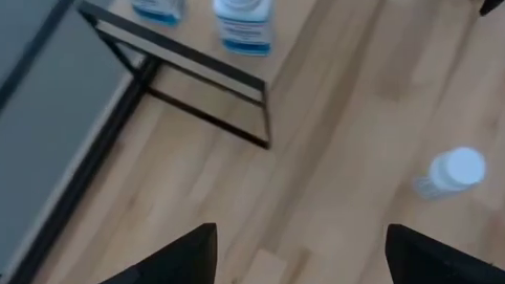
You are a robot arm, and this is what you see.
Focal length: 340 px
Input: Tell me the width of the white bottle at (x=457, y=170) in the real world.
Output: 0.046 meters
Input: Can you tell me whether the white-capped medicine bottle at (x=159, y=6) or the white bottle at (x=457, y=170) is closer to the camera?
Output: The white-capped medicine bottle sits closer.
